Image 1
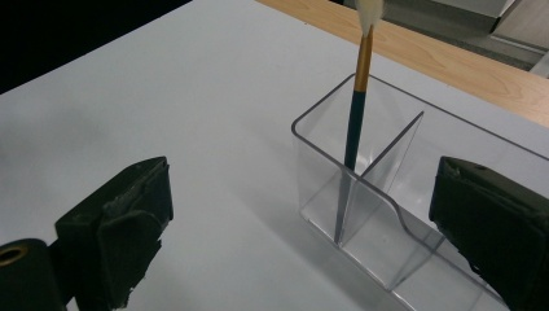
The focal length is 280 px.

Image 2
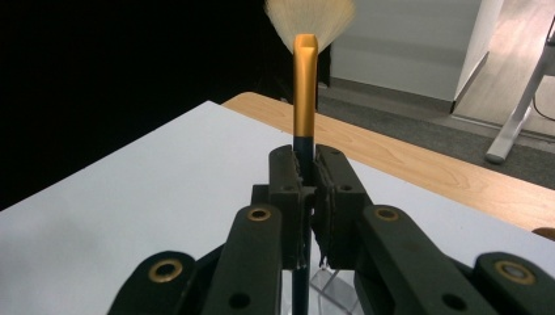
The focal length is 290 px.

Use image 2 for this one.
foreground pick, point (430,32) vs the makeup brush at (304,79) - the makeup brush at (304,79)
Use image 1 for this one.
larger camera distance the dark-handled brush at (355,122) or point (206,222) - point (206,222)
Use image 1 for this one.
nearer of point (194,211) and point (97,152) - point (194,211)
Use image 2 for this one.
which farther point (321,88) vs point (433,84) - point (321,88)
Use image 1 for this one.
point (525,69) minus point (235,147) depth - 93 cm
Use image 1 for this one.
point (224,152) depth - 27 cm
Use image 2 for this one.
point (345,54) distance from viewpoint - 171 cm
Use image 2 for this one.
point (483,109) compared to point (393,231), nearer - point (393,231)
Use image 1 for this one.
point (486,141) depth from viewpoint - 13 cm
